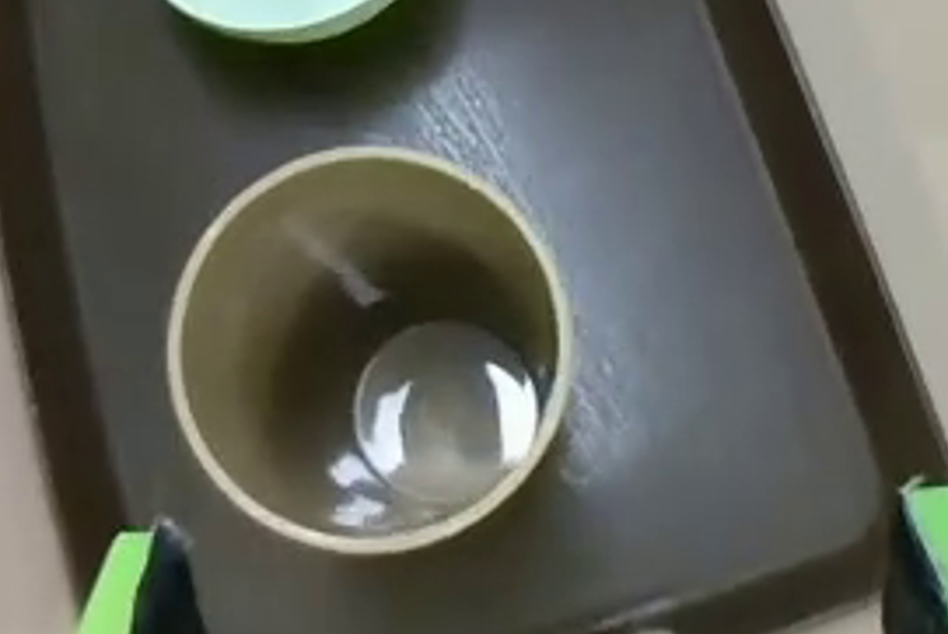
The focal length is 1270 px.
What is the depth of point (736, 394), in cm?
42.1
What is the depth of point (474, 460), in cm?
40.8
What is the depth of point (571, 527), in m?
0.41
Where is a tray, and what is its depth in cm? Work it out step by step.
Position in the image: (582, 47)
Edge pixels: (27, 359), (788, 57)
Size in pixels = √((788 − 27)² + (359 − 57)²) = 819 px
Real size ≈ 28.3 cm
Distance = focal length × real size / size in pixels = 1270 × 28.3 / 819 = 43.9 cm
